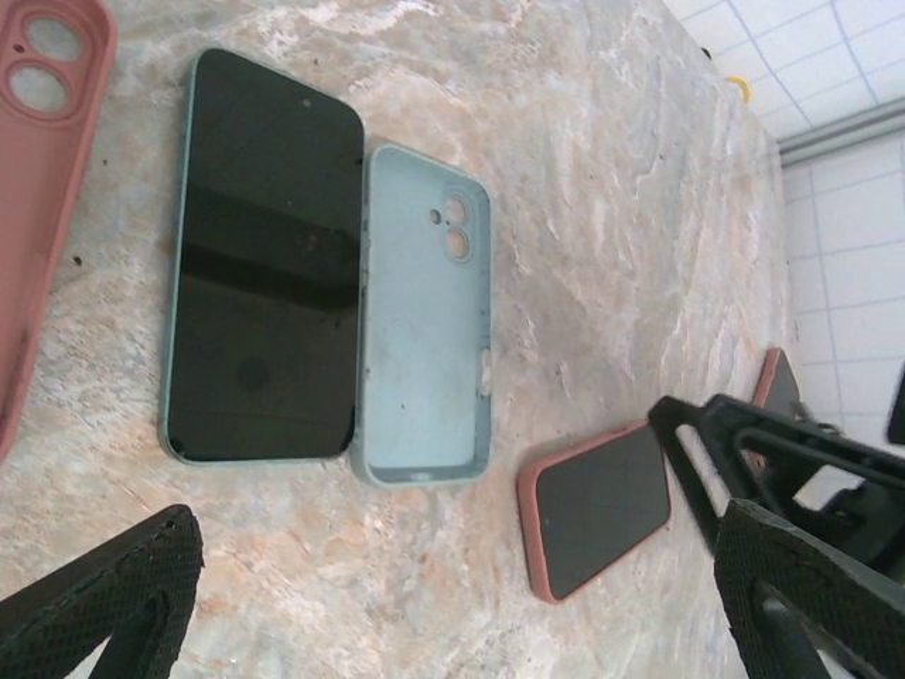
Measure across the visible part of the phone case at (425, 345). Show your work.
True size ≈ 15.5 cm
Opposite edges: (419, 483), (434, 159)
Size in the image = sqrt((434 - 419)^2 + (483 - 159)^2) = 324 px
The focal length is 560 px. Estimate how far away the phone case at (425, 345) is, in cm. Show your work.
Distance = focal length * true size / size in the image = 560 * 15.5 / 324 = 26.8 cm
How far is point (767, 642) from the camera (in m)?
0.081
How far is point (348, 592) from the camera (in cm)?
21.6
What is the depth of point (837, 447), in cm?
17.0
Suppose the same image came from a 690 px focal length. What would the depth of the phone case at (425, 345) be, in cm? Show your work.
Distance = focal length * true size / size in the image = 690 * 15.5 / 324 = 33.0 cm
